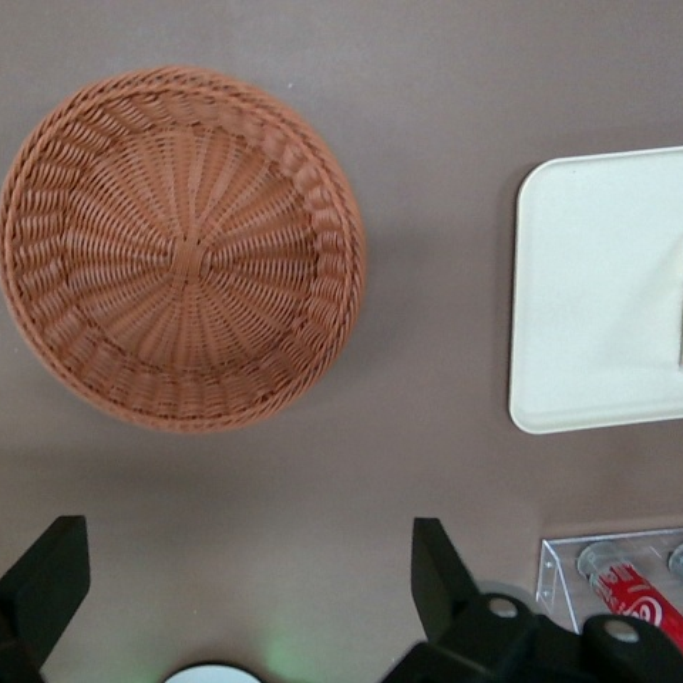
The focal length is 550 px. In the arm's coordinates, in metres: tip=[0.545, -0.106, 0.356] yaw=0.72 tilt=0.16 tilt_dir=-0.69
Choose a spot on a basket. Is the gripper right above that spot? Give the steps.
Basket: pixel (182, 234)
Spot straight below the gripper: (268, 285)
Error right in the image ≈ -0.072 m
Error up in the image ≈ 0.047 m
Image right, in the arm's axes = (cos(yaw), sin(yaw)) = (cos(0.72), sin(0.72)) = (0.752, 0.659)
Image up, in the arm's axes = (-sin(yaw), cos(yaw)) = (-0.659, 0.752)
Move = error right * image right + error up * image up = -0.072 * (0.752, 0.659) + 0.047 * (-0.659, 0.752) = (-0.085, -0.012) m
Target = tip + move = (0.545, -0.106) + (-0.085, -0.012) = (0.460, -0.118) m
Distance to move = sqrt((-0.085)^2 + (-0.012)^2) = 0.086 m
Lined up (within 0.02 m)? 0.086 >= 0.02, so no
